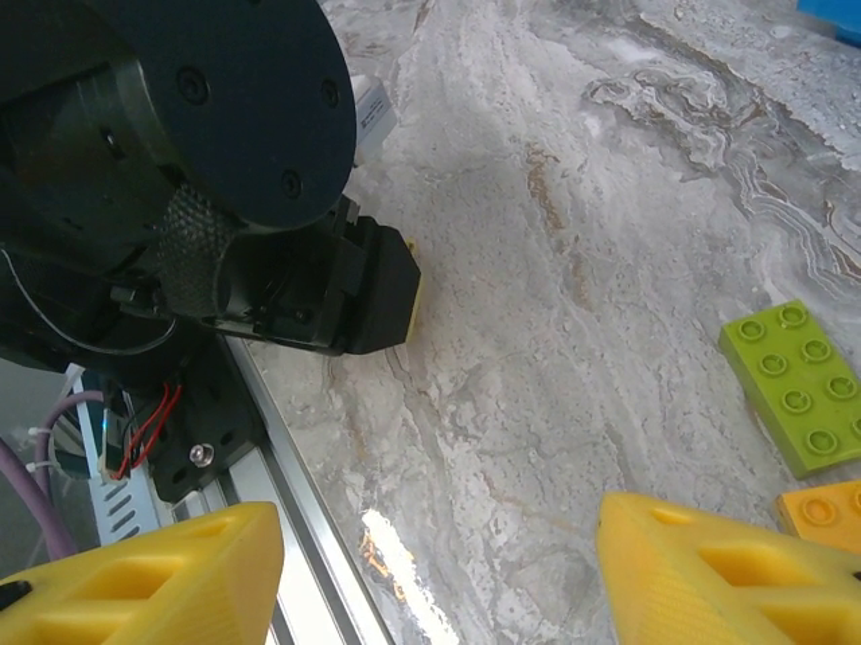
Determine whether the gripper fingers lie to the left or right of the orange brick seen at 824,513 in image coordinates. Left.
Toward which side of the picture must the green brick seen at 797,384 be pushed to come into line with the gripper? Left.
In this photo, which way must the green brick seen at 797,384 travel vertically to reach the orange brick seen at 824,513: up or down? Down.
